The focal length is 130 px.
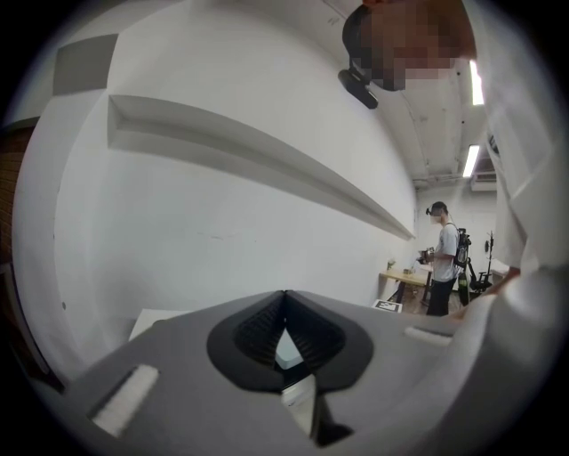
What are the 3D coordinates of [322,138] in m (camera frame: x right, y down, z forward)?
(0.200, -0.483, 0.645)

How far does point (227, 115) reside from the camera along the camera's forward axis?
377 millimetres

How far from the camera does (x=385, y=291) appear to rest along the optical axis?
1.846m

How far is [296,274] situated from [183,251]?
0.595 meters

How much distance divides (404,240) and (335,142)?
10.761 feet

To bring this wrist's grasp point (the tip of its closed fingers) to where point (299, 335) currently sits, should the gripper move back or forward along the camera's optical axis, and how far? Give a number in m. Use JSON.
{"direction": "back", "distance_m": 0.023}

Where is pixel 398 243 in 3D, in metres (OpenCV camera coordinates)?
(2.221, 0.335, 2.175)

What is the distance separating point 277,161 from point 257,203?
264mm

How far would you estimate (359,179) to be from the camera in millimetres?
862

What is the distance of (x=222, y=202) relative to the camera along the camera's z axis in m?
0.541

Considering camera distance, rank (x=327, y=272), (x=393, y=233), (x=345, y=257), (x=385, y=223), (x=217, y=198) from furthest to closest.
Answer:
(x=393, y=233)
(x=385, y=223)
(x=345, y=257)
(x=327, y=272)
(x=217, y=198)

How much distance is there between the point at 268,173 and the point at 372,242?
4.512 ft

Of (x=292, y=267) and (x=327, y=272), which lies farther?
(x=327, y=272)

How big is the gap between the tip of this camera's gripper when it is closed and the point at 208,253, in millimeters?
522

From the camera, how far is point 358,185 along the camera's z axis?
33.54 inches

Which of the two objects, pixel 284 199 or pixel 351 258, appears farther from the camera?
pixel 351 258

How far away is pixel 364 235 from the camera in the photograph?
1.248 metres

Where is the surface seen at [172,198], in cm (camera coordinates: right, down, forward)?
(-44.1, -11.1, 42.8)

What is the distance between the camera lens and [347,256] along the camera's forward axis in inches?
42.20

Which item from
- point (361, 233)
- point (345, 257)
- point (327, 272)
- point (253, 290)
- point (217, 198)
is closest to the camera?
point (217, 198)

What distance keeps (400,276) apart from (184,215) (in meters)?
2.366

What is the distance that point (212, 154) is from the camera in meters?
0.505

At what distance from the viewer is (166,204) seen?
0.416m

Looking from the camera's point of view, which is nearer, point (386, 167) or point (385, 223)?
point (386, 167)

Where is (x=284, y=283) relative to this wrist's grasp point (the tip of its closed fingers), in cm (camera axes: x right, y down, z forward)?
(-1.8, 26.8, 60.9)

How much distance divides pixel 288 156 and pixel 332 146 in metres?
0.291

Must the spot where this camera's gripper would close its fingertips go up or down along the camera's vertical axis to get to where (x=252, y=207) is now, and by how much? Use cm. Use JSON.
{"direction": "up", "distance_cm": 14.6}
